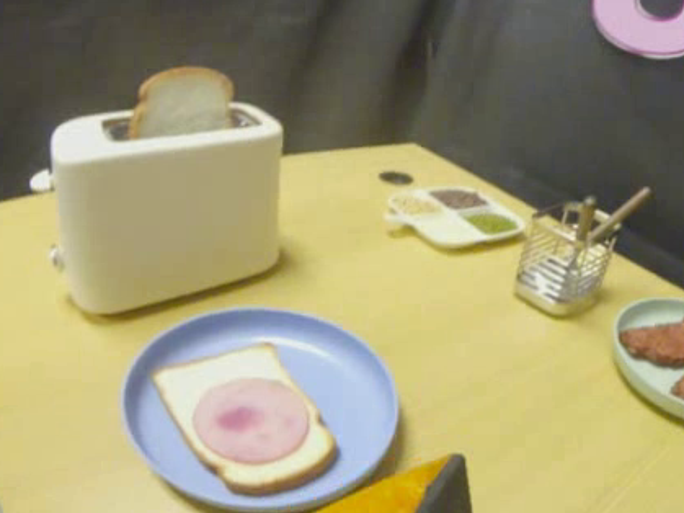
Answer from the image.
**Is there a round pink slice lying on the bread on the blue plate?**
Yes, there is.

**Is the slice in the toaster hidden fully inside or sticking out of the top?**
The slice is sticking out of the top of the toaster.

**How far does the camera sit from the blue plate located at (353, 386)? Roughly is fine.**
42 cm.

**Guess how far the surface at (671, 232) is from the lens. Roughly is fine.**
71 cm.

**I need to know which of the white toaster located at (167, 206) and the small sauce tray located at (454, 216) is farther from the camera.**
The small sauce tray.

**I want to know how far the white toaster located at (167, 206) is from the small sauce tray located at (454, 216). Roughly is fine.**
40 cm.

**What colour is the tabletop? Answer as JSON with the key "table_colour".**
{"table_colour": "yellow"}

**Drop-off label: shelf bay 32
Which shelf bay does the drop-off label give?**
Shelf bay 32

